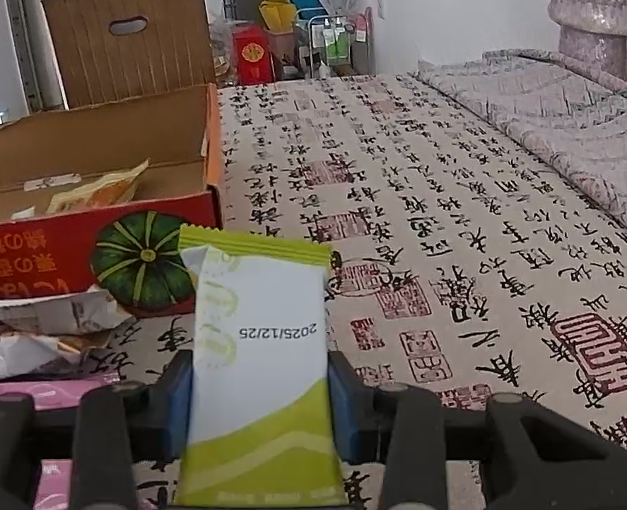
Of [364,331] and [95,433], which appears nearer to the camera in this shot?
[95,433]

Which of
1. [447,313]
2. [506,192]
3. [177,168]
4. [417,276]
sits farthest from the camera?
[177,168]

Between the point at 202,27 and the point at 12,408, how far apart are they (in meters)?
1.245

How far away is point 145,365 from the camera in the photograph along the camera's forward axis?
240mm

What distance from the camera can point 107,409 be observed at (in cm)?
8.1

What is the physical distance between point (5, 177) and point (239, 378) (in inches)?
16.87

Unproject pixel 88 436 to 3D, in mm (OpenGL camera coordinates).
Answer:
(-34, -28, -72)

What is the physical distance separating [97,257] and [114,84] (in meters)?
1.019

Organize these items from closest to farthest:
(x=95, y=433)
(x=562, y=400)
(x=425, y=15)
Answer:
(x=95, y=433)
(x=562, y=400)
(x=425, y=15)

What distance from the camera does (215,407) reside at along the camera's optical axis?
0.104 meters

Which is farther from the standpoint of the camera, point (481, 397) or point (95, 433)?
point (481, 397)

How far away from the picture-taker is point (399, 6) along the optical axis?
5.271 ft

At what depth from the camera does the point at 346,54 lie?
75.30 inches

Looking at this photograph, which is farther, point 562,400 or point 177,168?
point 177,168

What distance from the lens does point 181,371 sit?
0.106 meters

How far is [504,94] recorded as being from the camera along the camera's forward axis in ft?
1.913

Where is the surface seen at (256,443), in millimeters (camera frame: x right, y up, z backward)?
(-11, -37, -99)

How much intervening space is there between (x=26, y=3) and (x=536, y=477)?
163.81 inches

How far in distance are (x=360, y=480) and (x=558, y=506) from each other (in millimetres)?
130

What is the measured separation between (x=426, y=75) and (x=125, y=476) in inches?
27.26

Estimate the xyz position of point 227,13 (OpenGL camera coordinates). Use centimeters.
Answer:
(-47.5, 139.9, -280.4)

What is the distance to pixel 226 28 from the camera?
187.2 cm

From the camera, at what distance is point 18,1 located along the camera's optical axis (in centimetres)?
294.5
